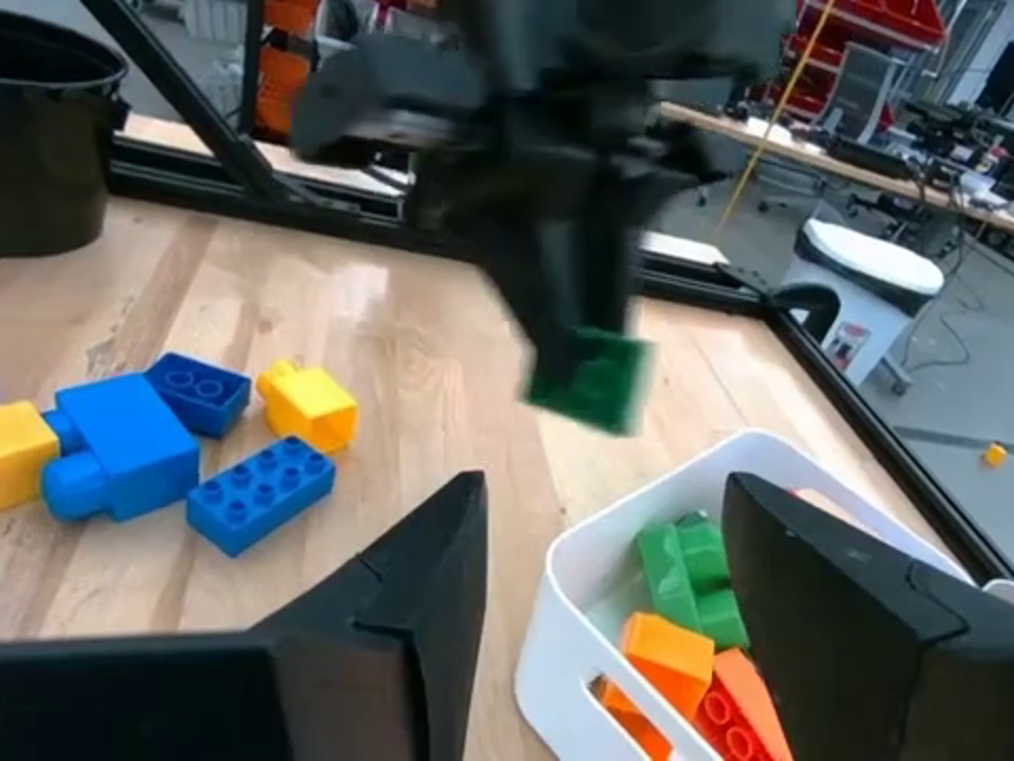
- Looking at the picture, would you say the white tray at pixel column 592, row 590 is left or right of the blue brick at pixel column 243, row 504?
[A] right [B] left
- A
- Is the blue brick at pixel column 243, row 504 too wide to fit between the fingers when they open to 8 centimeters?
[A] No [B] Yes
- A
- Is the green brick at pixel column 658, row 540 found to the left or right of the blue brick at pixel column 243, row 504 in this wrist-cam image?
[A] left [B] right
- B
